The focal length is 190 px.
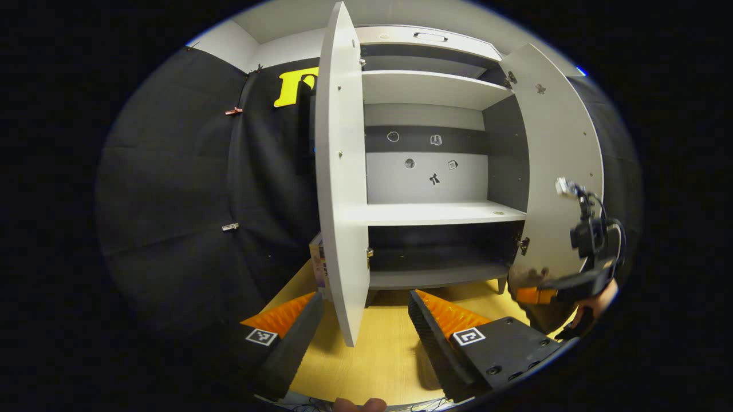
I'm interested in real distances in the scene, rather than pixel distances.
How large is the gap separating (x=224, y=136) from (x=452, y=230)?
1187mm

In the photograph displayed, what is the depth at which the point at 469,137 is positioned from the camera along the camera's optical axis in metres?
0.590

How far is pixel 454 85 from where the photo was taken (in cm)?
38.6

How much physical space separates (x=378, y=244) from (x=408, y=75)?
26.28 inches

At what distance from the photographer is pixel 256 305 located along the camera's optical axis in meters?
0.777

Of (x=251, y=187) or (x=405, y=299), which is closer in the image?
(x=405, y=299)

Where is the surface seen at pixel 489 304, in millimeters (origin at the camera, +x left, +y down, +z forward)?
(-399, 349, 413)

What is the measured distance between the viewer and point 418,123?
1.970ft

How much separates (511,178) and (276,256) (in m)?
1.120

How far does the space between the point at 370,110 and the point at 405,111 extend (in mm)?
131

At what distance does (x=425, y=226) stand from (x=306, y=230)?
596 millimetres

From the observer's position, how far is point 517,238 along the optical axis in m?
0.405

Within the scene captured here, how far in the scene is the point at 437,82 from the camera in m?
0.384

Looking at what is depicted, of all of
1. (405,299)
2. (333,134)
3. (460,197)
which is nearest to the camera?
(333,134)

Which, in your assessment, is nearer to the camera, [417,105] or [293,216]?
[417,105]

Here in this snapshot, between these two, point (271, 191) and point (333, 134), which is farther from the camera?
point (271, 191)

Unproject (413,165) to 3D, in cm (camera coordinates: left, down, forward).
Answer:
(-17.3, -18.2, 64.4)

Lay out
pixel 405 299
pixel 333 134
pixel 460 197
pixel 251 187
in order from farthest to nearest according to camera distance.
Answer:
pixel 251 187 → pixel 460 197 → pixel 405 299 → pixel 333 134

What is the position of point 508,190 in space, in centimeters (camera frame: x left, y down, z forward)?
(-47.8, -7.1, 47.6)

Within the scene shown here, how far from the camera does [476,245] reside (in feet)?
2.016

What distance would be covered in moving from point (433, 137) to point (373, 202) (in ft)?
1.198

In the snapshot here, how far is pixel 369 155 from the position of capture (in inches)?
25.50

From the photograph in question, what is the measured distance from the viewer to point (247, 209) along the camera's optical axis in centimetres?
79.3
